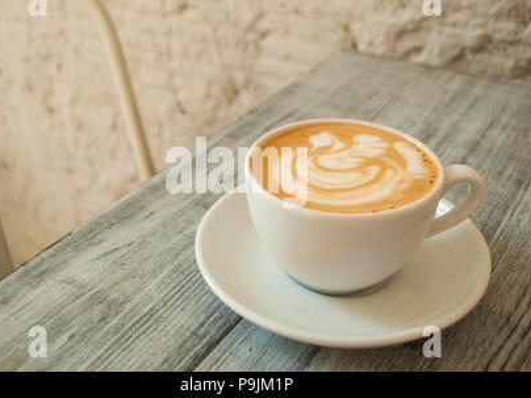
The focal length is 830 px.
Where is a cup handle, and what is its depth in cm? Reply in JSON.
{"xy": [464, 204], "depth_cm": 45.0}
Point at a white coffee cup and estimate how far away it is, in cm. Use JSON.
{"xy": [352, 234], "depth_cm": 41.0}
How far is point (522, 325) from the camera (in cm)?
42.8
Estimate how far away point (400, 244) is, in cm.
42.0
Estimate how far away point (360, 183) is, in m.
0.442
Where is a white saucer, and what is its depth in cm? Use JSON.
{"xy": [330, 315], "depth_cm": 42.6}
